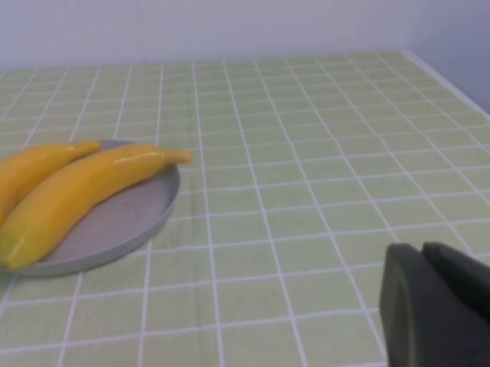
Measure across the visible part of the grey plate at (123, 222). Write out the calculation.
Actual size ≈ 13.3 cm
Edge pixels: (36, 275), (177, 190)
Size in pixels = √((177 - 36)² + (275 - 190)²) = 165 px
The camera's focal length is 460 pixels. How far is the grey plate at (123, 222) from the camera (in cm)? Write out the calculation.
Depth = focal length × actual size / size in pixels = 460 × 13.3 / 165 = 37.1 cm
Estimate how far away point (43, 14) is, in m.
0.698
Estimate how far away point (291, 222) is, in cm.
39.5
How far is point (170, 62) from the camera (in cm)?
74.7
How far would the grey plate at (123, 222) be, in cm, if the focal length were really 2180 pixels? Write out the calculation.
Depth = focal length × actual size / size in pixels = 2180 × 13.3 / 165 = 175.7 cm
